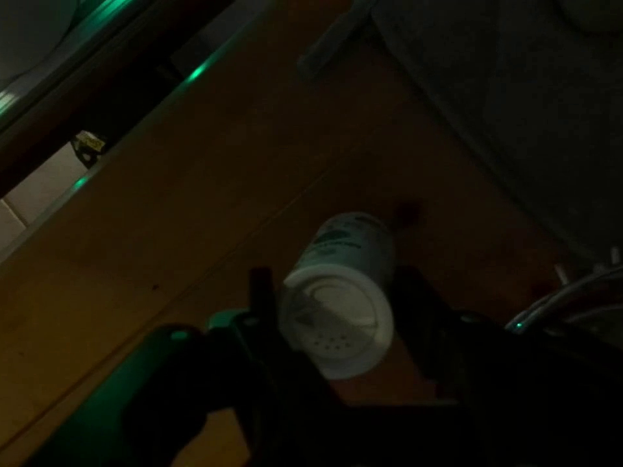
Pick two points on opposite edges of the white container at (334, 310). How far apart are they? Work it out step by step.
True size ≈ 3.3 cm
Edge pixels: (284, 295), (385, 296)
Size in the image = √((385 - 284)² + (296 - 295)²) = 101 px
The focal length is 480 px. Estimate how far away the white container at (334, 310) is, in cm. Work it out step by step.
Distance = focal length · true size / size in the image = 480 · 3.3 / 101 = 15.7 cm
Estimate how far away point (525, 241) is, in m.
0.23
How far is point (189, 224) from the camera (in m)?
0.25
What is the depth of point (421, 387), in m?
0.25
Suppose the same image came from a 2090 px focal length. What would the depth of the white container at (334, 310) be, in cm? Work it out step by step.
Distance = focal length · true size / size in the image = 2090 · 3.3 / 101 = 68.3 cm
